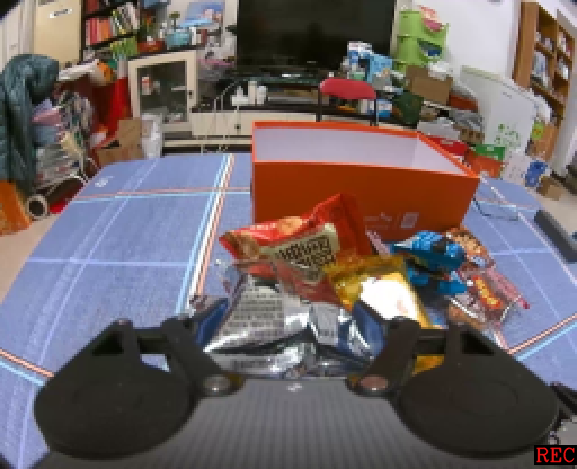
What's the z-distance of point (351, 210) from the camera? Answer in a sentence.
Along the camera's viewing axis, point (351, 210) is 198 mm out.
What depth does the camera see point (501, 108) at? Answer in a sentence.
The camera sees point (501, 108) at a depth of 1329 mm.
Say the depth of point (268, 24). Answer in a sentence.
Point (268, 24) lies at roughly 1306 mm from the camera.
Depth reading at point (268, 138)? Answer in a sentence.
In camera coordinates, point (268, 138) has a depth of 386 mm.
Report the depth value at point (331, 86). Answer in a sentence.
In this image, the depth of point (331, 86) is roughly 1187 mm.
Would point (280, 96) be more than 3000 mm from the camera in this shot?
no
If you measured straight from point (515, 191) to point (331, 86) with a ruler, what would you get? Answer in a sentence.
Measured point to point, point (515, 191) and point (331, 86) are 989 mm apart.
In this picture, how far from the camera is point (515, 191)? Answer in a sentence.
From where the picture was taken, point (515, 191) is about 571 mm away.
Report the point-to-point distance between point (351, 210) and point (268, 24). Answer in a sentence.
The Euclidean distance from point (351, 210) to point (268, 24) measures 1764 mm.
